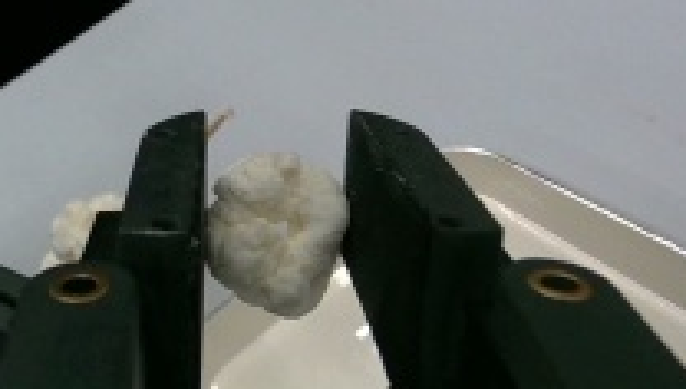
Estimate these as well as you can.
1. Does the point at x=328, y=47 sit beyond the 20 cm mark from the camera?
yes
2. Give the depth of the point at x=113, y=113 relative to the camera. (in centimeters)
41.6
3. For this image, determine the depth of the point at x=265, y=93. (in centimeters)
37.9
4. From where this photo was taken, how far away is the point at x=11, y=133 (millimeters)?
442
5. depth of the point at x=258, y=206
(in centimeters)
8.7
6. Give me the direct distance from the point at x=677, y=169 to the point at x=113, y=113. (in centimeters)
29.4
